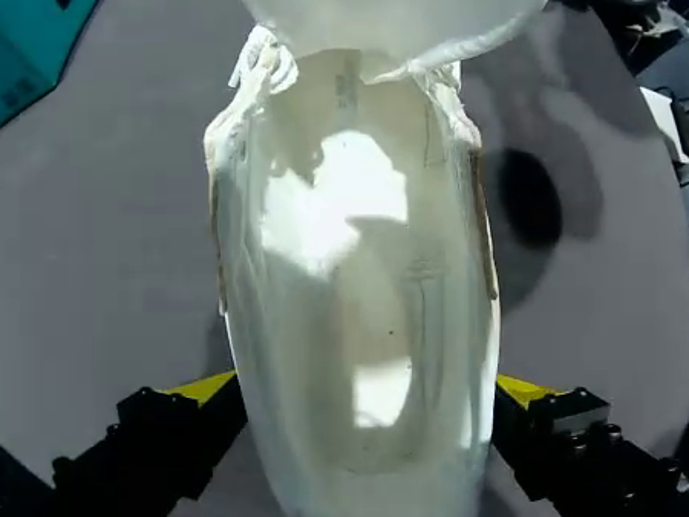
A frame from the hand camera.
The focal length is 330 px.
Depth estimate for point 639,303, please. In inches, please. -> 6.8
Let me check the distance from point 639,303 to point 556,127. In inches, please. -> 6.1
Given point 574,300 and point 597,72, return the one closer to the camera. -> point 574,300
Does the gap between the lens and point 501,178 exceed 5 inches? Yes or no? -> Yes
Distance of point 199,153 from the lens in inches? -> 7.0
